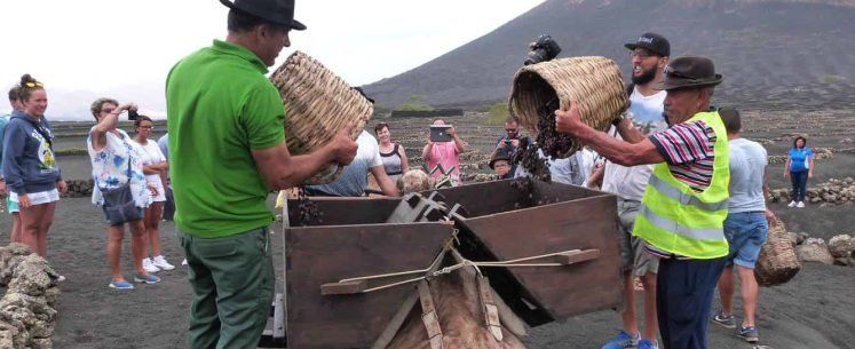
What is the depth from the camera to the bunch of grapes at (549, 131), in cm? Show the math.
Edges: (543, 104), (568, 157)
Actual span across the view ≈ 31.9 cm
Span in pixels = √((568 − 543)² + (157 − 104)²) = 59 px
Focal length ≈ 620 px
Depth = focal length × actual span ÷ span in pixels = 620 × 31.9 ÷ 59 = 335.2 cm
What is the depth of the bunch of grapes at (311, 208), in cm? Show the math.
Edges: (305, 187), (306, 225)
Actual span across the view ≈ 20.6 cm
Span in pixels = √((306 − 305)² + (225 − 187)²) = 38 px
Depth = focal length × actual span ÷ span in pixels = 620 × 20.6 ÷ 38 = 336.1 cm
